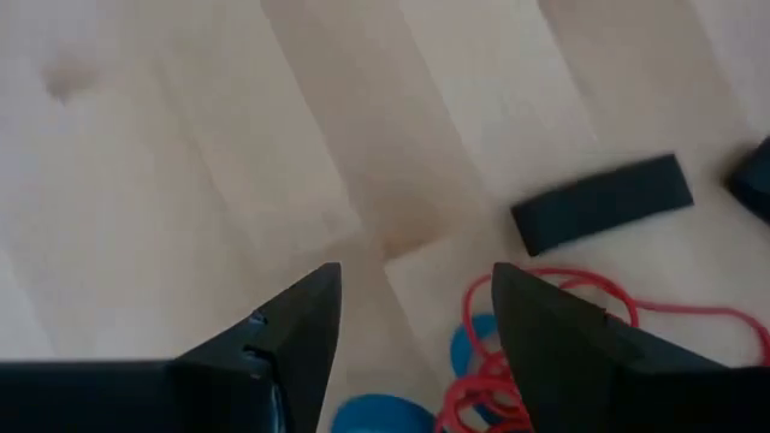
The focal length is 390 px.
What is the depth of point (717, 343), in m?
0.14
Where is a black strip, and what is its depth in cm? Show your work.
Pixel: (619, 196)
Edges: (592, 176), (609, 227)
Size in pixels = √((609 - 592)² + (227 - 176)²) = 54 px
Real size ≈ 2.0 cm
Distance = focal length × real size / size in pixels = 390 × 2.0 / 54 = 14.4 cm
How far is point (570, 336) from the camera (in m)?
0.07
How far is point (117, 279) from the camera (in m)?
0.17
